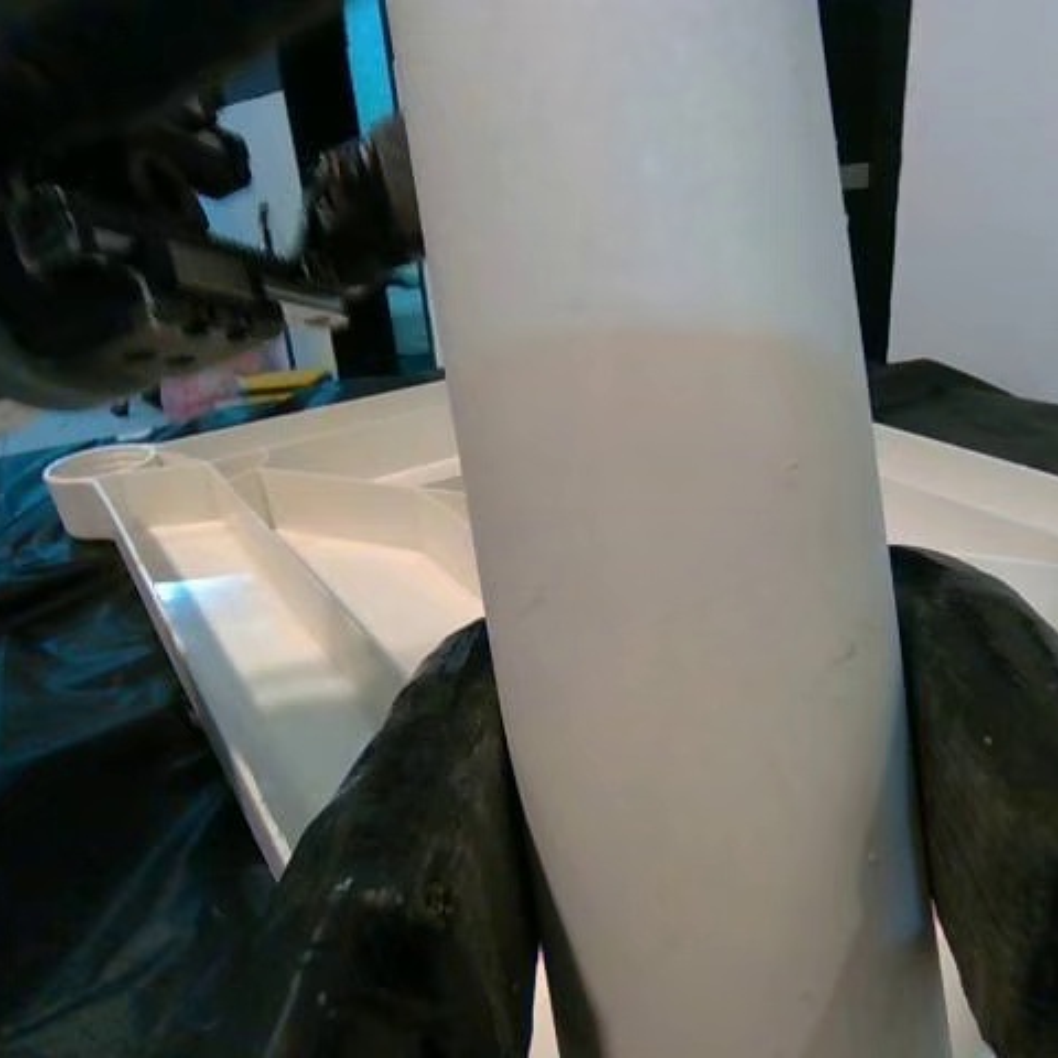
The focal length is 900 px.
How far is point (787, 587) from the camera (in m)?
0.066
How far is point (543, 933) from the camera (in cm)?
7.4
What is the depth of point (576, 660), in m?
0.067
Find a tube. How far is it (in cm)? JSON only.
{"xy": [638, 258], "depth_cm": 6.4}
